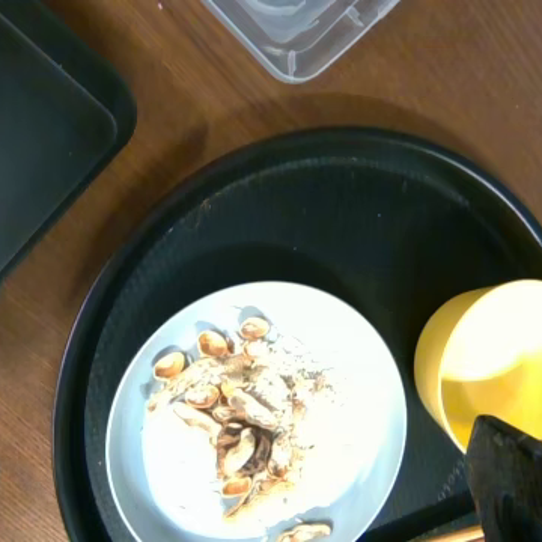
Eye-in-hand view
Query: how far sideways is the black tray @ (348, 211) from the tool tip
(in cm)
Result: Right: 7.4 centimeters
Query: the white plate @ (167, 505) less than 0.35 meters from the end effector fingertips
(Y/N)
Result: Y
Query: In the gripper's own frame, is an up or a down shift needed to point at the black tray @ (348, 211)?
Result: Down
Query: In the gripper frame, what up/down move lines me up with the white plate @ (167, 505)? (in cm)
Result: Down: 18.8 centimeters
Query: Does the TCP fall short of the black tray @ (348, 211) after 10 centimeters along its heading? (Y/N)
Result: Y
